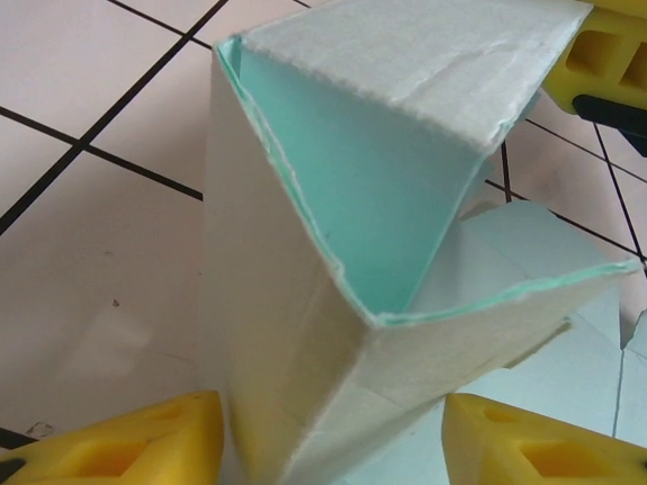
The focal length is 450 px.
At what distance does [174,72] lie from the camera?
0.711 ft

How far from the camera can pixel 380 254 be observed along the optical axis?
63 millimetres

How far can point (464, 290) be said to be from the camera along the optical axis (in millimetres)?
199

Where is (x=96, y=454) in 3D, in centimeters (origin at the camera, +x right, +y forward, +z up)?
(-3.7, 7.1, -3.4)

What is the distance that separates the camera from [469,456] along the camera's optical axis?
78mm

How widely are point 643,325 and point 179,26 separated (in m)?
0.29

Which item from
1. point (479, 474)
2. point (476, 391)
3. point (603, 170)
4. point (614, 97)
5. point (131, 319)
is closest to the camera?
point (479, 474)

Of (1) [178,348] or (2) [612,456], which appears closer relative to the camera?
(2) [612,456]

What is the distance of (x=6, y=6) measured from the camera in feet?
0.66

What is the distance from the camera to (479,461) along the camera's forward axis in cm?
7.3

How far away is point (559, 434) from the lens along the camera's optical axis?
0.234 ft

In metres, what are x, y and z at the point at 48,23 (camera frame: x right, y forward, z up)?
(-0.126, 0.205, 0.100)

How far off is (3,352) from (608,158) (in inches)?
15.69

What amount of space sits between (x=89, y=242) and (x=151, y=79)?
96 millimetres

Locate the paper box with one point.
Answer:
[341, 262]

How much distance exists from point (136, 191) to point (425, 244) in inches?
5.43

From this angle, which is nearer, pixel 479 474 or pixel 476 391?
pixel 479 474

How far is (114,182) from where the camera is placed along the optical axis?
0.547 feet
